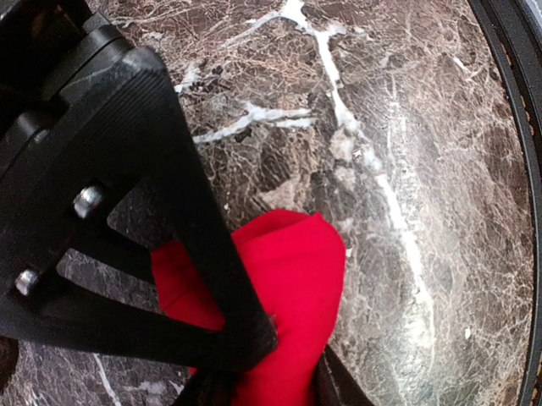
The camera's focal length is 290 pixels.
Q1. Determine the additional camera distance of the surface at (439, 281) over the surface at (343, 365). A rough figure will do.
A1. 32 millimetres

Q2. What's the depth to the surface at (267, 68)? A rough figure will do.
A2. 131 millimetres

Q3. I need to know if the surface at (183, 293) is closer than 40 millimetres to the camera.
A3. no

